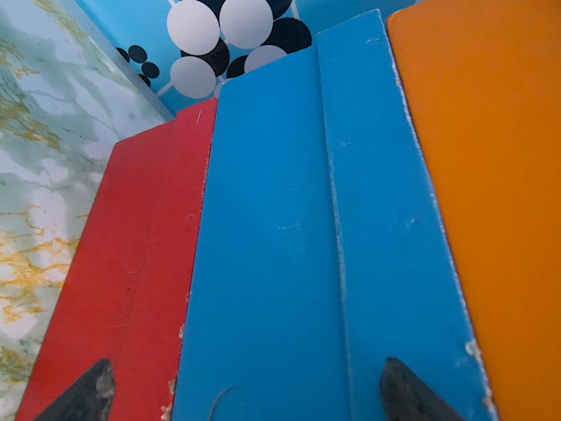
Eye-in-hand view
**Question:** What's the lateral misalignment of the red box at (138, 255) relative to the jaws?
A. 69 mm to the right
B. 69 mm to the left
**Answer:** B

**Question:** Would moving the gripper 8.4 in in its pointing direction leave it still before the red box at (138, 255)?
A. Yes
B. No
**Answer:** B

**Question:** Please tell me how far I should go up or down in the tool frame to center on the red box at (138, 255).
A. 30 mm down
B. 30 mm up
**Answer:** A

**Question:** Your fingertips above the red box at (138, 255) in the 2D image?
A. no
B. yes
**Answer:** A

